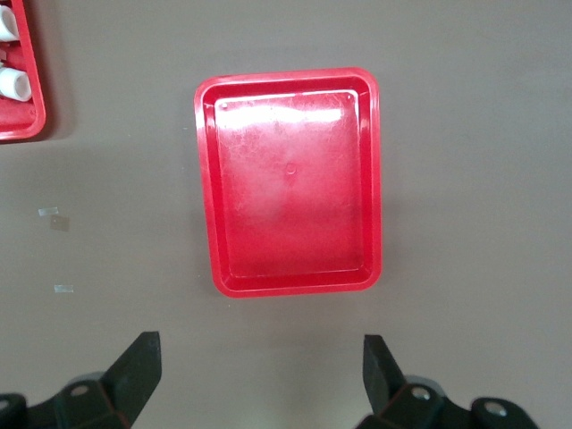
Input: distance camera the tray located at 289,138
In inches, please.
Output: Around 20.8 in.
Input: Could you tell me the side and height adjustment to line the gripper up with the tray located at 289,138 in inches?
Output: 0.6 in right, then 5.3 in up.
